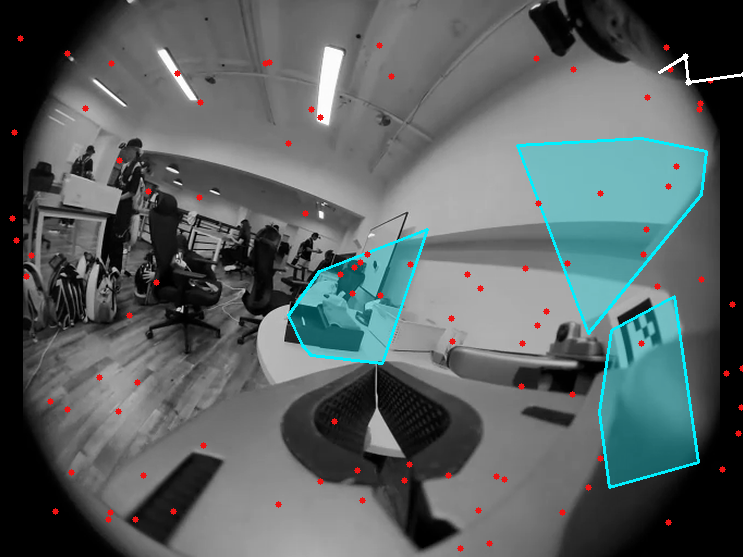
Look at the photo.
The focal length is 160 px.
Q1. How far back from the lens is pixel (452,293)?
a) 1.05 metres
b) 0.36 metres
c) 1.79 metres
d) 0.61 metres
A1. a

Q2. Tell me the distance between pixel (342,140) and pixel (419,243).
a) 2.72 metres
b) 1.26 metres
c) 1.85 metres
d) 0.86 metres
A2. a

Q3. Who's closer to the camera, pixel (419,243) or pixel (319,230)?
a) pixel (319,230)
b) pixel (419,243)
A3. b

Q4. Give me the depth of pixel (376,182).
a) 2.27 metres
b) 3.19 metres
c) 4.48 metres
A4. b

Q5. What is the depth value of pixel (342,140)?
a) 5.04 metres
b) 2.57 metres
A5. b

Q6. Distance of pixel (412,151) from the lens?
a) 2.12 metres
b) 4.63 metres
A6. a

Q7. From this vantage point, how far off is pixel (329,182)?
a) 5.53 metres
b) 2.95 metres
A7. b

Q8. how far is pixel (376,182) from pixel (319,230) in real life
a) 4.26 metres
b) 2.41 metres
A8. b

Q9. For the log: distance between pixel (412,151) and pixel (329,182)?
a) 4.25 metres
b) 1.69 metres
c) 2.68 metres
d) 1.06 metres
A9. b

